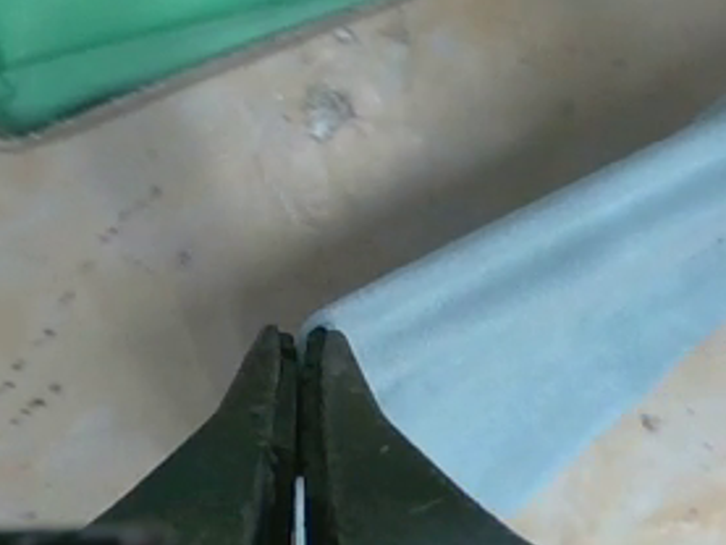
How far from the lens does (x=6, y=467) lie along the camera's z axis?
16.3cm

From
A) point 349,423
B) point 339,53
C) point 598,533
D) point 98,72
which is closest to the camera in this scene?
point 349,423

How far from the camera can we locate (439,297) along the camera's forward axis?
0.525 feet

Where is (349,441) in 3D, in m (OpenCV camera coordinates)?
(-0.001, 0.017, 0.102)

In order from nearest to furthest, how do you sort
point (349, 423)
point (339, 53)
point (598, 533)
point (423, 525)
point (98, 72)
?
point (423, 525), point (349, 423), point (98, 72), point (339, 53), point (598, 533)

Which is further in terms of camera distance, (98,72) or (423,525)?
(98,72)

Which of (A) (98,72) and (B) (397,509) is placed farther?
(A) (98,72)

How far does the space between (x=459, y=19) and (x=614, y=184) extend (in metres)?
0.042

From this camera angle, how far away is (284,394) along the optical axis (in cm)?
11.8

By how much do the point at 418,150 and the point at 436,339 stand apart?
3.8 centimetres

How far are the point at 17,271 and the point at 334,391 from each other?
6.9 cm

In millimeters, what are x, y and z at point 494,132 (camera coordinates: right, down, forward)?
(24, -26, 190)

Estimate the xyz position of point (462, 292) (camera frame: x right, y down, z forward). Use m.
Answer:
(0.015, 0.003, 0.162)

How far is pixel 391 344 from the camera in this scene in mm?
160

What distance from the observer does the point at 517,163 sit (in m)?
0.192

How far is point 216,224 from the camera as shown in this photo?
0.172 m

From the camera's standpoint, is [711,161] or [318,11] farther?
[711,161]

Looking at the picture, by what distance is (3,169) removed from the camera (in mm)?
159

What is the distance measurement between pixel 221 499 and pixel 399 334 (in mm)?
75

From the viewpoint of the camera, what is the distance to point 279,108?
17.5cm

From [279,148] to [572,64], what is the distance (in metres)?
0.060

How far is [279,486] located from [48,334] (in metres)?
0.085

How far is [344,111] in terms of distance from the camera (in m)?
0.179
